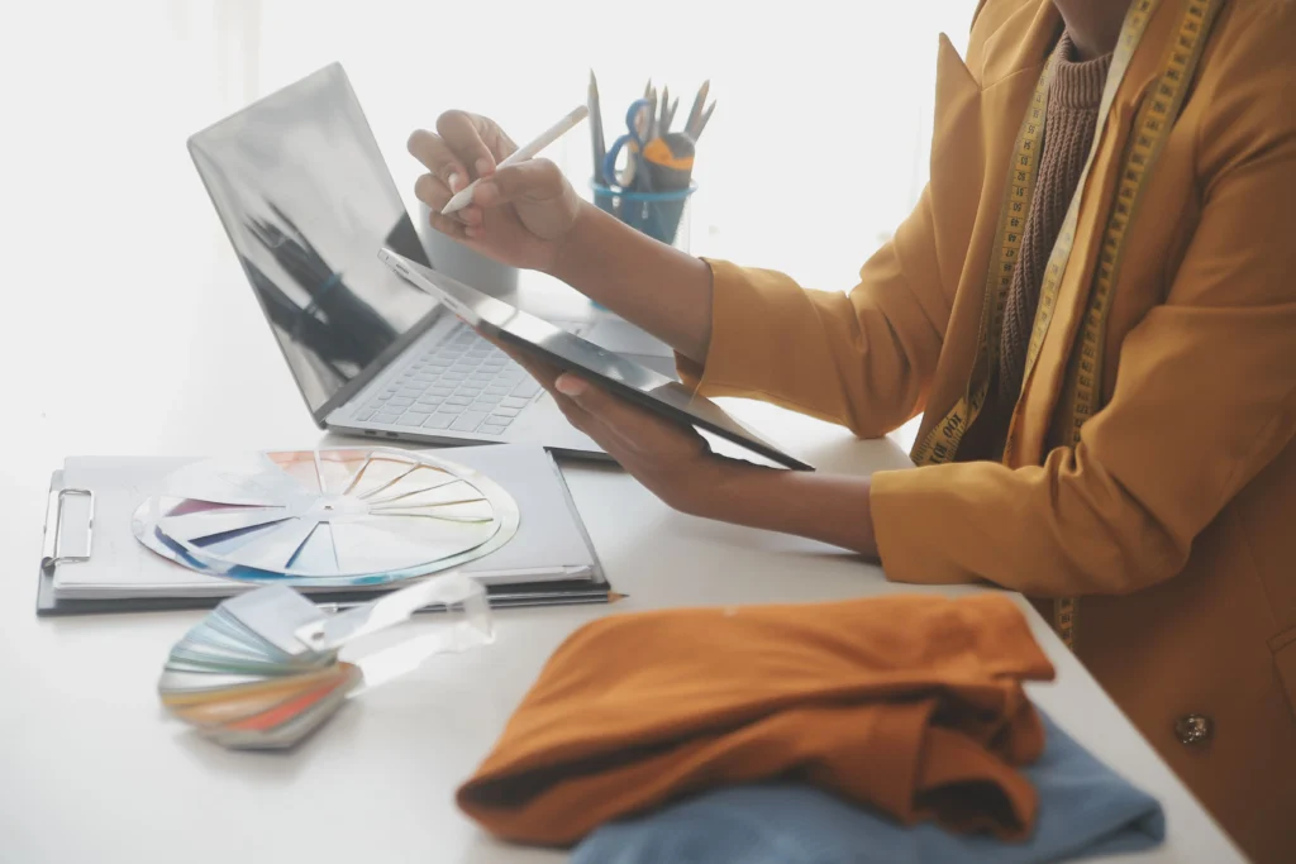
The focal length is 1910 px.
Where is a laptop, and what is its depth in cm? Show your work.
Location: (343, 289)
Opposite edges: (234, 114), (557, 452)
Size in the image = √((557 − 234)² + (452 − 114)²) = 468 px
Physical size ≈ 30.3 cm
Distance from the camera = focal length × physical size ÷ size in the image = 1910 × 30.3 ÷ 468 = 123.7 cm
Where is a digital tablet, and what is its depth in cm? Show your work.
Location: (585, 357)
Opposite edges: (379, 256), (810, 469)
Size in the image = √((810 − 379)² + (469 − 256)²) = 481 px
Physical size ≈ 26.9 cm
Distance from the camera = focal length × physical size ÷ size in the image = 1910 × 26.9 ÷ 481 = 106.8 cm
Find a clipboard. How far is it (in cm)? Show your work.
Location: (114, 545)
Opposite edges: (44, 542), (596, 553)
Size in the image = √((596 − 44)² + (553 − 542)²) = 552 px
Physical size ≈ 28.7 cm
Distance from the camera = focal length × physical size ÷ size in the image = 1910 × 28.7 ÷ 552 = 99.3 cm
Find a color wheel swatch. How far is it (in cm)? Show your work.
Location: (327, 516)
Opposite edges: (132, 521), (517, 514)
Size in the image = √((517 − 132)² + (521 − 514)²) = 385 px
Physical size ≈ 20.8 cm
Distance from the camera = focal length × physical size ÷ size in the image = 1910 × 20.8 ÷ 385 = 103.2 cm
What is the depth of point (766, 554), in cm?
105.8
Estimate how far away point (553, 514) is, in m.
1.066
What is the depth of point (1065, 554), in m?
1.031
